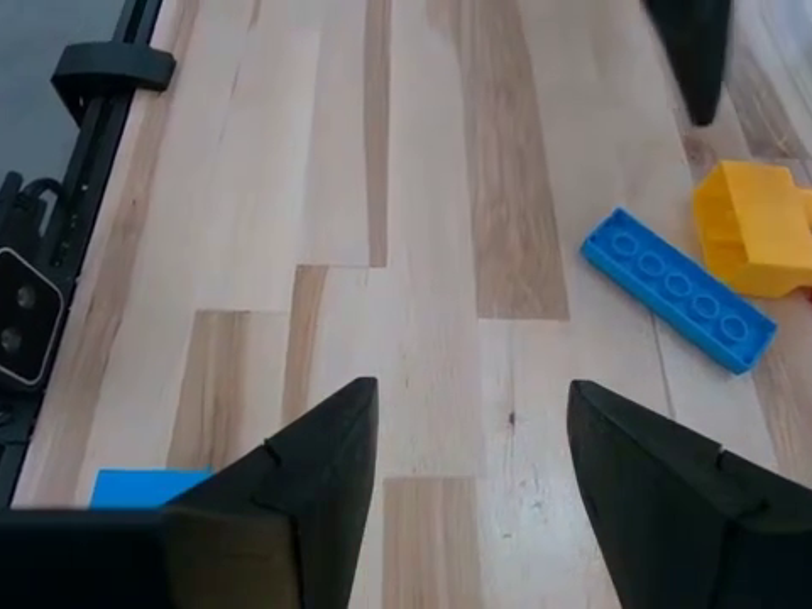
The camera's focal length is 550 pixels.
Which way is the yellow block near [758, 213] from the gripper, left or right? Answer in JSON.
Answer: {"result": "right"}
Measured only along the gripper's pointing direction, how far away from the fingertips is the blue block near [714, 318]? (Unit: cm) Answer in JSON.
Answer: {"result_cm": 15.1}
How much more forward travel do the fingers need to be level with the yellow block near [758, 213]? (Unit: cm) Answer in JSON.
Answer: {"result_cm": 17.6}
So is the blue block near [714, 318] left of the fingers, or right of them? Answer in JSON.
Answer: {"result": "right"}
